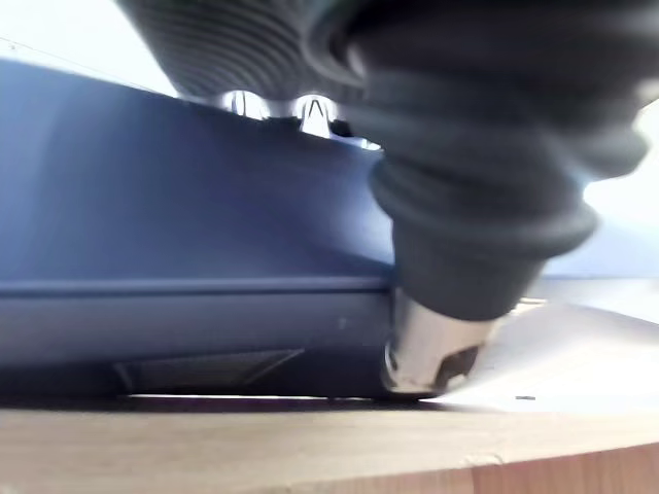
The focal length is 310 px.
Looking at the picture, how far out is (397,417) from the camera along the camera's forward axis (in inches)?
3.28

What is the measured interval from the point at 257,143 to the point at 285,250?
0.094ft

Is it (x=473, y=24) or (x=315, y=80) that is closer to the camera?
(x=473, y=24)

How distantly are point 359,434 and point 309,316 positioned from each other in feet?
0.110

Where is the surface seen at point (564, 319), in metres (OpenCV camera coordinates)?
(0.081, 0.023, 0.111)

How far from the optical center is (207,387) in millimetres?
81

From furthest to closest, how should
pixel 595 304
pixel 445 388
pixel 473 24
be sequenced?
pixel 595 304 → pixel 445 388 → pixel 473 24

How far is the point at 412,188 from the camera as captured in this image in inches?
2.12

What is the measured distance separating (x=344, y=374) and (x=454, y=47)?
82mm

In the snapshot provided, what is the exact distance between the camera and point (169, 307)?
6.1 centimetres

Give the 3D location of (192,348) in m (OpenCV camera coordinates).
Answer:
(-0.033, 0.021, 0.070)

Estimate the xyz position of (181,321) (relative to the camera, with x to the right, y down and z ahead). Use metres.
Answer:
(-0.032, 0.014, 0.065)

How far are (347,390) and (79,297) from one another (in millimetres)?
75

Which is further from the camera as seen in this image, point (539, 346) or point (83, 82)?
point (539, 346)

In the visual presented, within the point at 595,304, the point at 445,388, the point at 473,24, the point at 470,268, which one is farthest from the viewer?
the point at 595,304

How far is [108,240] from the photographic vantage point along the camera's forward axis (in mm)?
58

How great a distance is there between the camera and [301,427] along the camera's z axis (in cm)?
7.7

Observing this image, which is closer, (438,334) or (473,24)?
(473,24)

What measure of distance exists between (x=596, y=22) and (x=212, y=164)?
7.0cm

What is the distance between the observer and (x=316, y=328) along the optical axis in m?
0.074

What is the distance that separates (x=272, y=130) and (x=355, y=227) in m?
0.033

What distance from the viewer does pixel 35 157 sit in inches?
2.25

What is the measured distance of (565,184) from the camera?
0.046 meters
